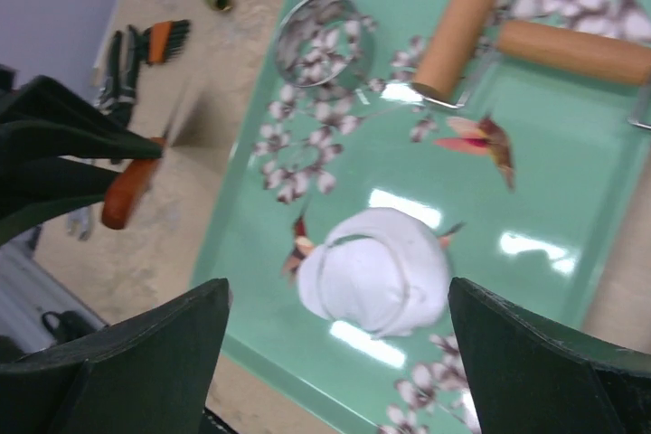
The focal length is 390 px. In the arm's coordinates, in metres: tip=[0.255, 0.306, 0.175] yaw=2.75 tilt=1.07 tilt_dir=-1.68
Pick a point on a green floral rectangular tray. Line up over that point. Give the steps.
Green floral rectangular tray: at (347, 153)
Going straight down, the gripper lands at: (432, 293)
Gap right in the image ≈ -0.067 m
Gap up in the image ≈ 0.116 m
Image right, in the arm's axes = (cos(yaw), sin(yaw)) = (cos(2.75), sin(2.75)) = (-0.924, 0.382)
Image up, in the arm's axes = (-sin(yaw), cos(yaw)) = (-0.382, -0.924)
Move = gap right × image right + gap up × image up = -0.067 × (-0.924, 0.382) + 0.116 × (-0.382, -0.924) = (0.018, -0.133) m
Goal = tip + move = (0.255, 0.306) + (0.018, -0.133) = (0.273, 0.173) m
Distance to move = √(0.018² + (-0.133)²) = 0.134 m
Already lined up (within 0.02 m)? 0.134 ≥ 0.02, so no
